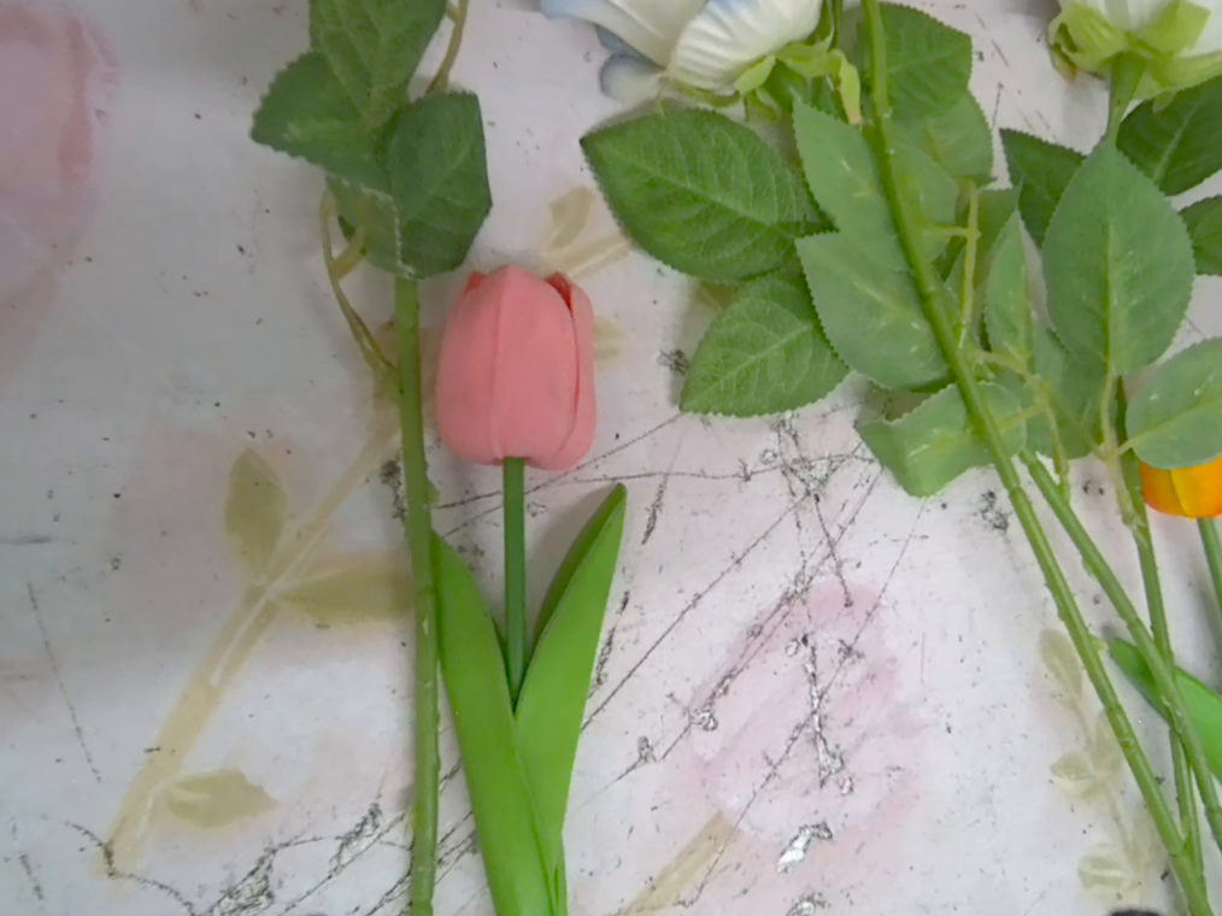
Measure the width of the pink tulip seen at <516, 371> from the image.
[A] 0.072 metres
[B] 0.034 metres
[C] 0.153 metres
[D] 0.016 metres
B
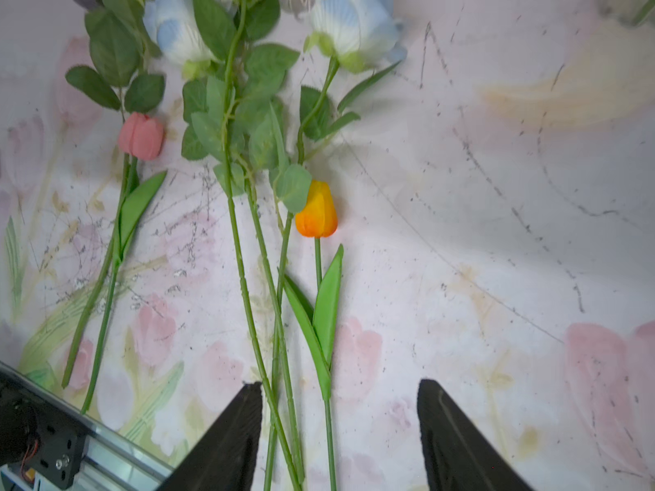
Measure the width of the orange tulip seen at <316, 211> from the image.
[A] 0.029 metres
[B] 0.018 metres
A
